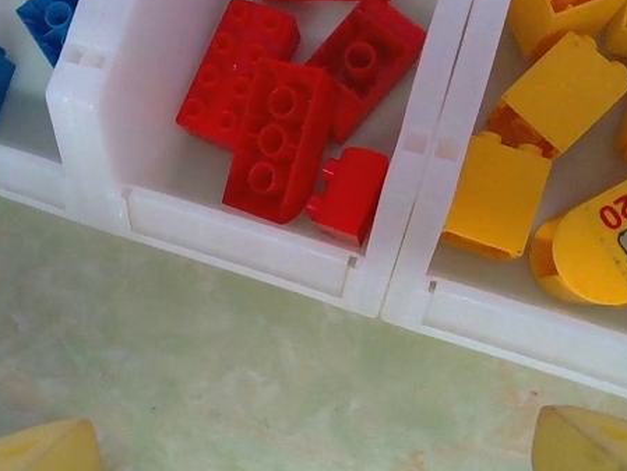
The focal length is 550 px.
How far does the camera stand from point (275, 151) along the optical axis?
0.751 ft

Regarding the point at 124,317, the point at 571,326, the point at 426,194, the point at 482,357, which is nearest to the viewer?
the point at 426,194

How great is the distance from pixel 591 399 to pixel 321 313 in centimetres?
11.7

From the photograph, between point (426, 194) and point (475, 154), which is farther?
point (475, 154)

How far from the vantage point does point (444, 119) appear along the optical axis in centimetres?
16.7

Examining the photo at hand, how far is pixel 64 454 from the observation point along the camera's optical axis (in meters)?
0.083

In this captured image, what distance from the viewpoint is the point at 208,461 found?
0.789 ft

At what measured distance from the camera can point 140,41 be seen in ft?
0.638

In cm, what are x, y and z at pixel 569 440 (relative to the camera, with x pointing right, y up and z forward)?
(3.8, -3.1, 8.2)

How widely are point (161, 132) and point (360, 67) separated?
91 millimetres

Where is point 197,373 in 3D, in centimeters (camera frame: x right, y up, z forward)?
(-5.3, -6.2, 24.6)

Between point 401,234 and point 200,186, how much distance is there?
114 millimetres

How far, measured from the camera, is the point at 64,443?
82 mm

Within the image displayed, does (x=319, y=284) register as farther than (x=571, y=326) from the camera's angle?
Yes

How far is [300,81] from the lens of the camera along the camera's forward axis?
0.738 feet

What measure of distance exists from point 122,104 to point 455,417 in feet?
0.600

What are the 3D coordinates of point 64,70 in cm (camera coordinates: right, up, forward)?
(-8.7, 5.7, 18.6)

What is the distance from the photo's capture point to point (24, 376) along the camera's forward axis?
0.840 ft

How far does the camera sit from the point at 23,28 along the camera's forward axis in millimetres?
277

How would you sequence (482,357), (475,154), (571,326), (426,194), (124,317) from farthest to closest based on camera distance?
(124,317) > (482,357) > (475,154) > (571,326) > (426,194)

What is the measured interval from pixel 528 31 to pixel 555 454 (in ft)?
0.613

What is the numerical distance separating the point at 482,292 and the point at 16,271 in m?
0.217
